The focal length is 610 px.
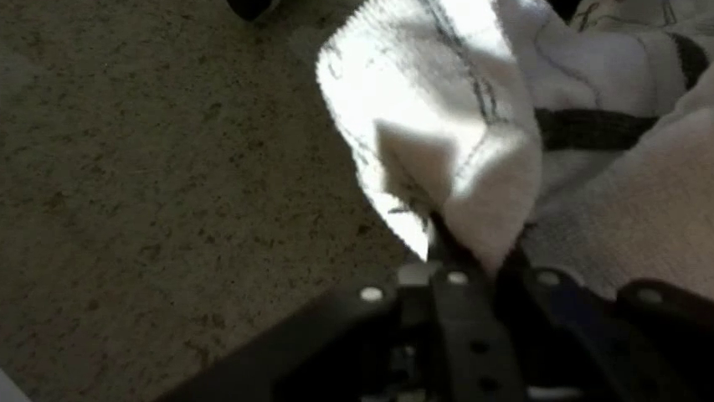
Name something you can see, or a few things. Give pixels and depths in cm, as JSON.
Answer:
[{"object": "white towel", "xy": [475, 99], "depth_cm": 14.8}]

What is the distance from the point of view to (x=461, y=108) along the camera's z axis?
14.9 centimetres

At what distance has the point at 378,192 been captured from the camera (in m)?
0.16

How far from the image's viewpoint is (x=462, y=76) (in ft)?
0.49

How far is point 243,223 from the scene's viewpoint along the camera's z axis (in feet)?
1.48

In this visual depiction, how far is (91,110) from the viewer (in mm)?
492

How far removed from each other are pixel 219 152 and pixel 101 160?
0.09m

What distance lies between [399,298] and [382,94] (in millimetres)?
56

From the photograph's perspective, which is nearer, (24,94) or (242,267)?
(242,267)

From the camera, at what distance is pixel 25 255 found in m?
0.45

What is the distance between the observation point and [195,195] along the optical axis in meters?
0.46

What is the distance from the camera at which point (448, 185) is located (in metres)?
0.15

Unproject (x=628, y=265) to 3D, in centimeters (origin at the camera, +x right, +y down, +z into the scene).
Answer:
(7.0, 1.6, 15.9)

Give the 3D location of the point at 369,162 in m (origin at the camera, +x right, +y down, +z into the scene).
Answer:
(0.003, -0.010, 0.161)

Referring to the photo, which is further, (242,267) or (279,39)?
(279,39)

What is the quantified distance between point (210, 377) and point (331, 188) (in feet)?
1.20

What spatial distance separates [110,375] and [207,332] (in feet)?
0.23

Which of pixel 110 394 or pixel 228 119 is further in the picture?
pixel 228 119
